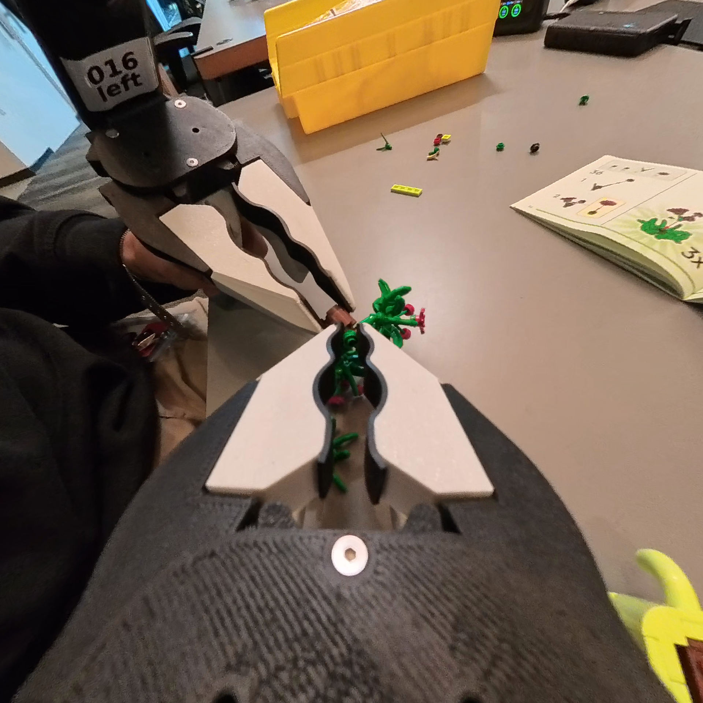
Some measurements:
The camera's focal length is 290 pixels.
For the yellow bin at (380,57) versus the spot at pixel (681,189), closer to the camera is the spot at pixel (681,189).
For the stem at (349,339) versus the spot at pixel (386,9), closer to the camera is the stem at (349,339).
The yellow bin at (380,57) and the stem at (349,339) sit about 422 millimetres from each other.
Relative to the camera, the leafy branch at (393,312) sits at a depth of 165 millimetres.
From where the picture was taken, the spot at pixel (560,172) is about 266 millimetres away.
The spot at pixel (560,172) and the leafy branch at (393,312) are 238 millimetres apart.
